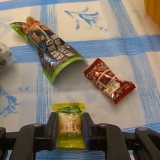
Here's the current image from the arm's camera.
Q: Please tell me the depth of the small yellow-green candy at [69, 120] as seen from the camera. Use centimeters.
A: About 13.9 cm
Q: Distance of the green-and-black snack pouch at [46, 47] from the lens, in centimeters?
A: About 19.8 cm
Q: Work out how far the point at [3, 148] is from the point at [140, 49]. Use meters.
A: About 0.196 m
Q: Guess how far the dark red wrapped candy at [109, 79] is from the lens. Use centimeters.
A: About 18.2 cm
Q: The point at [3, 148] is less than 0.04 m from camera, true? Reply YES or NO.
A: NO
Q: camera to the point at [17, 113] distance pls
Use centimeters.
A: About 17.7 cm
